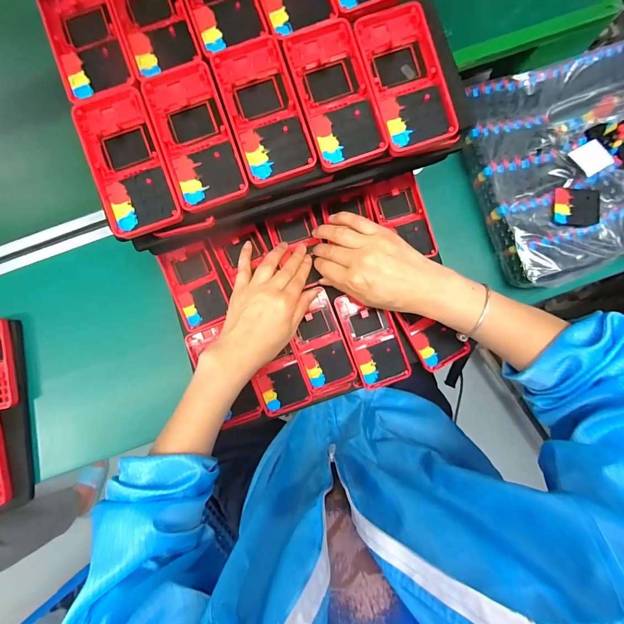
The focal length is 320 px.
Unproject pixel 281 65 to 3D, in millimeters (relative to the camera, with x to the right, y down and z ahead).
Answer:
(-27, -219, 285)

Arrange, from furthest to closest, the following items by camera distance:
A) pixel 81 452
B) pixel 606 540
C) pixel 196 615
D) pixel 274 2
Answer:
pixel 81 452 → pixel 274 2 → pixel 196 615 → pixel 606 540

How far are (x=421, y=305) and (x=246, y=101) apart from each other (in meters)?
0.26

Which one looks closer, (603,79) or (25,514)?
(603,79)

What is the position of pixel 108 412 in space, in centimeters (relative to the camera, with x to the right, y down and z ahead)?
(-34.5, 17.1, 54.3)

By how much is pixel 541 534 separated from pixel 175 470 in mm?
319

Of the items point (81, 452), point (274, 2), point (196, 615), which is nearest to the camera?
point (196, 615)

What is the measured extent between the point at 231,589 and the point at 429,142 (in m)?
0.42

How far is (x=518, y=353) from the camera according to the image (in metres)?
0.34

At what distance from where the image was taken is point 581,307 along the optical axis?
99.9cm

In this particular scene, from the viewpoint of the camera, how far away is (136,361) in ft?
1.93

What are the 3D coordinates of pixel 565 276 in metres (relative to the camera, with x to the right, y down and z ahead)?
(0.324, -0.045, 0.409)

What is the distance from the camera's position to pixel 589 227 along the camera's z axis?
406 mm

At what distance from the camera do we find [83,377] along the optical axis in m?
0.52

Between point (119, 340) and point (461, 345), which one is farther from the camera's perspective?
point (119, 340)

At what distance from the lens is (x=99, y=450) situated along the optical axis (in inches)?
20.59

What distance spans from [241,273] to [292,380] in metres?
0.15

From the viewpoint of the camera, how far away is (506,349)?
1.112 feet

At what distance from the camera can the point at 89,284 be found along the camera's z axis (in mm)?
533

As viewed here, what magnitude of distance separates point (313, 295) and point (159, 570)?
1.014 feet

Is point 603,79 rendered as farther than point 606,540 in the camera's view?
Yes

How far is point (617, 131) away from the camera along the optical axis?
433 mm

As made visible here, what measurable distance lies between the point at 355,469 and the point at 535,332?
0.818 feet
